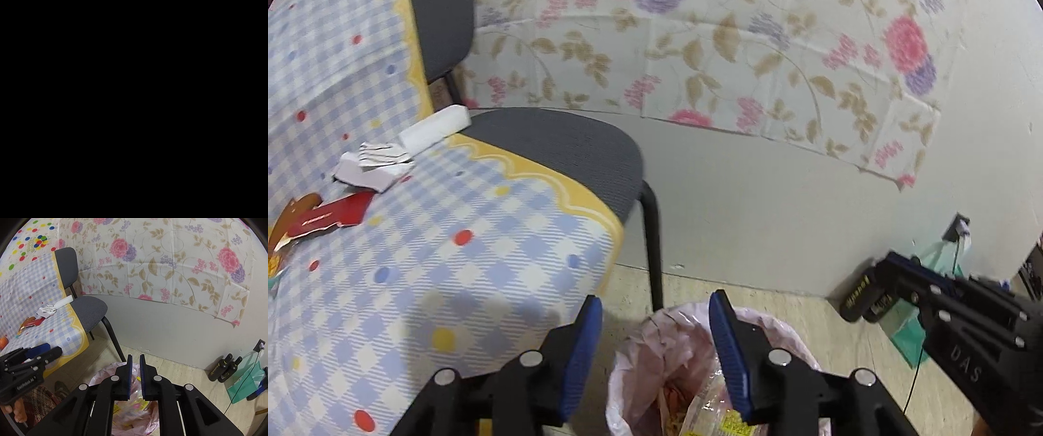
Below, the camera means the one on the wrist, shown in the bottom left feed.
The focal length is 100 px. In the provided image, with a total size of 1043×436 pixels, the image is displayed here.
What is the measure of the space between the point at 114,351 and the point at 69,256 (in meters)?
0.74

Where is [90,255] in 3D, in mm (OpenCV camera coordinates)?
(-270, -464, 453)

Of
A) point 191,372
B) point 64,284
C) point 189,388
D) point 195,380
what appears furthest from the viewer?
point 191,372

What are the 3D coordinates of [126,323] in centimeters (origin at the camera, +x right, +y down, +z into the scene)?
(-5.5, -6.0, 65.7)

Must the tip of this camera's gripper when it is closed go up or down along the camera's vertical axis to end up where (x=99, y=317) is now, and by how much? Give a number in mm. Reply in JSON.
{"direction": "up", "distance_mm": 83}

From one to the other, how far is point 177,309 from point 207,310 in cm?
14.6

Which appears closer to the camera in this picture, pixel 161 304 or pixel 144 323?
pixel 161 304

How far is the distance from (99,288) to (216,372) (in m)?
0.91

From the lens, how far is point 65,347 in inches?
8.78

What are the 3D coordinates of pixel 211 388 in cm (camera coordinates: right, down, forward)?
(50.6, 36.6, 46.5)

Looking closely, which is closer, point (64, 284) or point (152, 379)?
point (152, 379)

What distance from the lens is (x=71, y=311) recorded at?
1.051 ft

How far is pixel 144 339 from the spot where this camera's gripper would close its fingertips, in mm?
543

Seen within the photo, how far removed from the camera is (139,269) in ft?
1.35

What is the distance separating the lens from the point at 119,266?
438 mm

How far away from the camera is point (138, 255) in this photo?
1.207 ft

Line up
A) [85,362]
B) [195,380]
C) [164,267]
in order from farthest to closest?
[85,362] → [195,380] → [164,267]

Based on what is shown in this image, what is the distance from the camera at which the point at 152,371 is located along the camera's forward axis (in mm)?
90

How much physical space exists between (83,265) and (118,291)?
13.58 inches

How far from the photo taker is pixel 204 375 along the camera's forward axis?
547 millimetres

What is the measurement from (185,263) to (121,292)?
0.36m

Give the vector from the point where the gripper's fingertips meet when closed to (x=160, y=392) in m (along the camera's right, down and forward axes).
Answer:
(0.017, 0.007, -0.066)

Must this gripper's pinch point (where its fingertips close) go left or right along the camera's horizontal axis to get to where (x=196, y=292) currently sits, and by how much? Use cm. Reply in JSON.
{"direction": "right", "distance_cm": 25.7}

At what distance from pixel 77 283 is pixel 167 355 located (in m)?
0.86

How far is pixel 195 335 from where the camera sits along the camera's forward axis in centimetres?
47.7

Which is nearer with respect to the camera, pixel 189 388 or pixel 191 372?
pixel 189 388

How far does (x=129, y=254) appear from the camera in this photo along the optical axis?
37.7 cm
